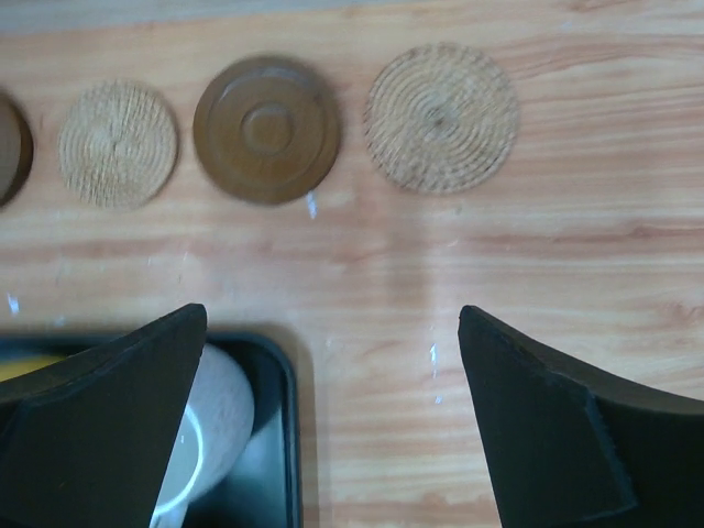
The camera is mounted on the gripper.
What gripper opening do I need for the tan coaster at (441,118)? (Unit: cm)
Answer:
Somewhere near 10.6 cm.
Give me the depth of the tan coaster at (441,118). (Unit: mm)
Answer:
Close to 301 mm.
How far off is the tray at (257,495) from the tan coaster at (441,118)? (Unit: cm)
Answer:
Just about 30.4 cm.
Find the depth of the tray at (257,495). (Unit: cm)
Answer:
Close to 31.3 cm.
